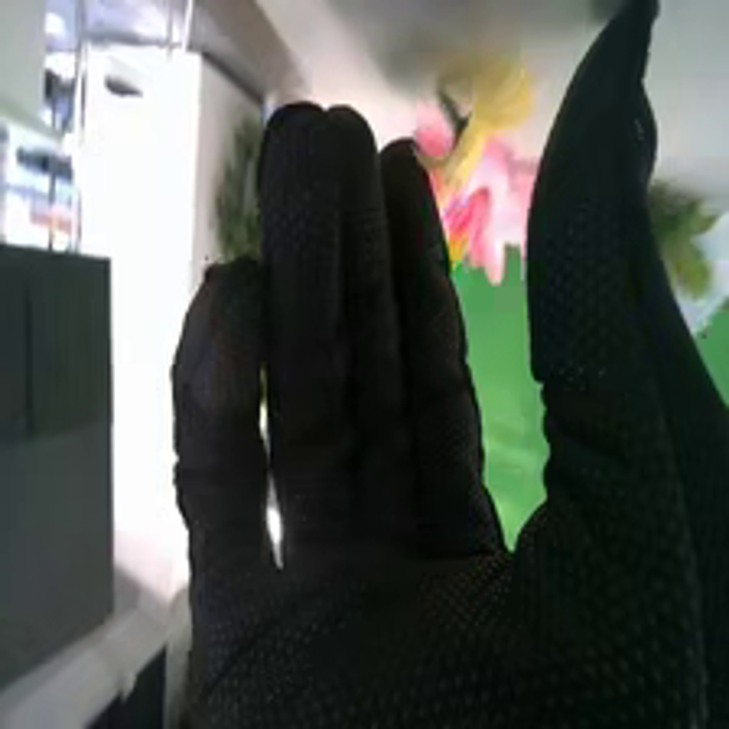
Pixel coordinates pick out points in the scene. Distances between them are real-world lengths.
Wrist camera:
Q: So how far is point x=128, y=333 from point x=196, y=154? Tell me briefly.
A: Approximately 0.98 m.
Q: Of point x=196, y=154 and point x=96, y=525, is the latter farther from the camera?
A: No
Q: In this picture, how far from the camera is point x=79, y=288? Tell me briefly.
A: Close to 0.55 m.
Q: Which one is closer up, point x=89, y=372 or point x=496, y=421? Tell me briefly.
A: Point x=89, y=372, I think.
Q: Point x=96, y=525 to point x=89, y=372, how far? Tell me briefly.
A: It's about 0.14 m.
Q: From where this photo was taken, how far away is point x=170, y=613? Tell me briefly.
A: Close to 3.02 m.
